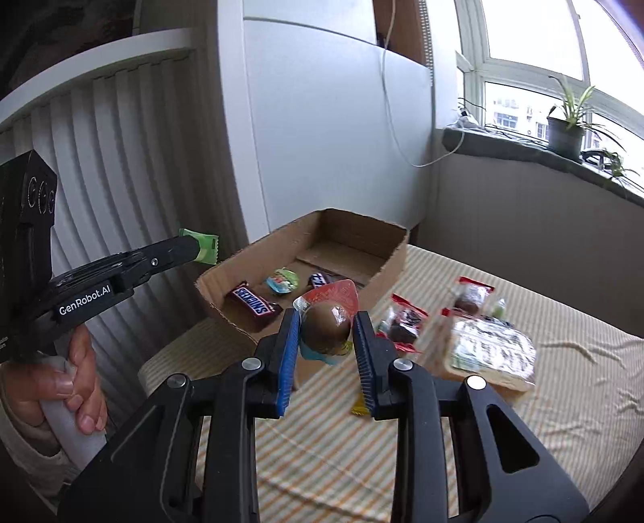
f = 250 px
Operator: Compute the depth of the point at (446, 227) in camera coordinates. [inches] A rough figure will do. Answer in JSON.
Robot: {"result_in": 30}
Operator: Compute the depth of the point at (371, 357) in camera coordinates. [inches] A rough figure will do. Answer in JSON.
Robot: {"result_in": 3}
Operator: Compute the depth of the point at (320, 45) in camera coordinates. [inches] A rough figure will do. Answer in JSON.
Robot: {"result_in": 11}
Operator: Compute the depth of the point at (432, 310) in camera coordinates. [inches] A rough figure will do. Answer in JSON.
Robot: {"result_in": 11}
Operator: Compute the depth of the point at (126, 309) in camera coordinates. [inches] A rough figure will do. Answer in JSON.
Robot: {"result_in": 13}
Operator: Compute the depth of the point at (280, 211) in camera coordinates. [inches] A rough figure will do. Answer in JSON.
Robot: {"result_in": 14}
